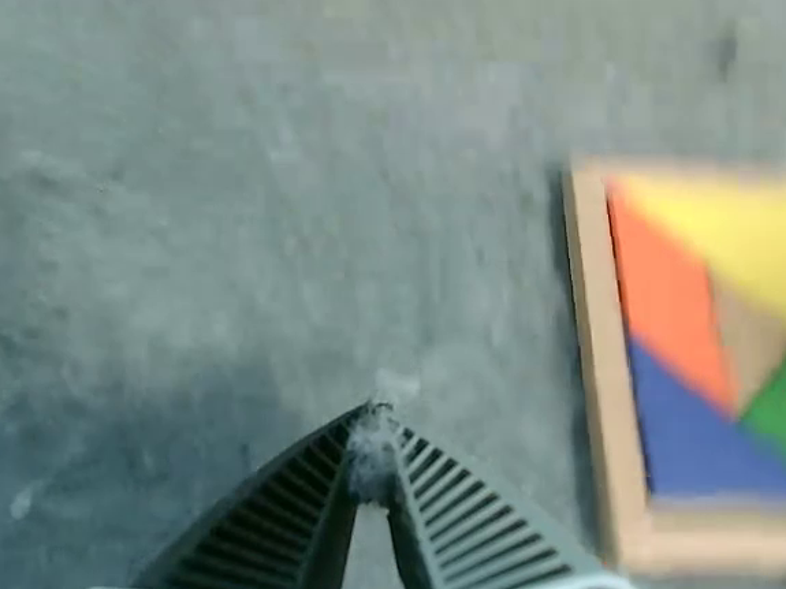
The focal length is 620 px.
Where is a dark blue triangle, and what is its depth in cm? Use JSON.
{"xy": [700, 453], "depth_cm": 15.6}
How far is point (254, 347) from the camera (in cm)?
16.8
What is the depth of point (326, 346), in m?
0.169
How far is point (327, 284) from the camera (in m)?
0.176
